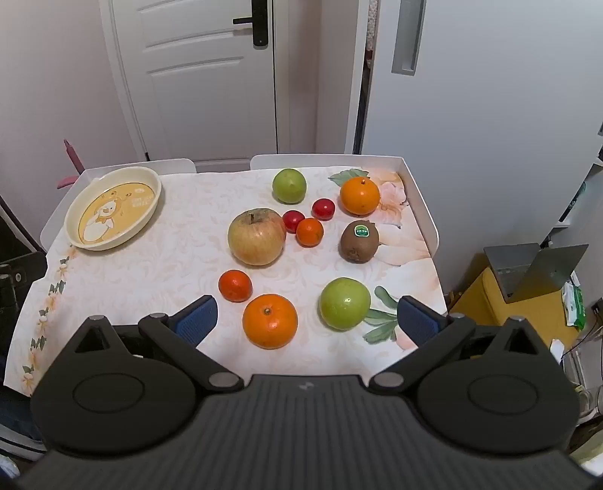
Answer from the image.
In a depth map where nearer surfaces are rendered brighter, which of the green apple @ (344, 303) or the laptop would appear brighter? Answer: the green apple
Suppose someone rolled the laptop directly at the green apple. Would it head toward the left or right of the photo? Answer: left
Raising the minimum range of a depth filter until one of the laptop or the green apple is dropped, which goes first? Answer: the green apple
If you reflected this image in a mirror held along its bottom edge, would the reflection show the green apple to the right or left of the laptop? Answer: left
